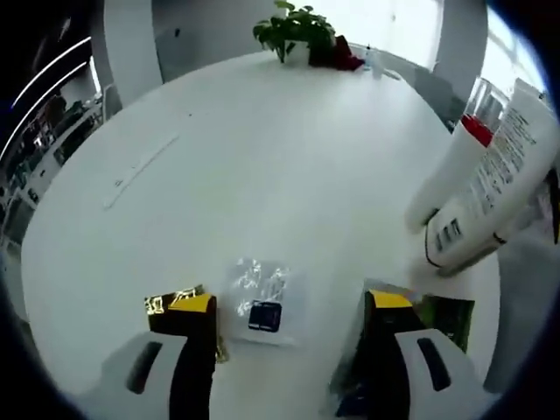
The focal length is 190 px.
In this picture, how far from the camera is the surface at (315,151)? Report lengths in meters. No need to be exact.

approximately 0.23 m

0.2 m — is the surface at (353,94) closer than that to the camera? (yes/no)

no

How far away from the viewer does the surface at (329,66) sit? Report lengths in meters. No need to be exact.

approximately 0.68 m

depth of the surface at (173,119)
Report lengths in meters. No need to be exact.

approximately 0.31 m

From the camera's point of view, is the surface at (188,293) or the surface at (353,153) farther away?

the surface at (353,153)

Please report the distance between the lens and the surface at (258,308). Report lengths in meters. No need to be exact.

approximately 0.12 m

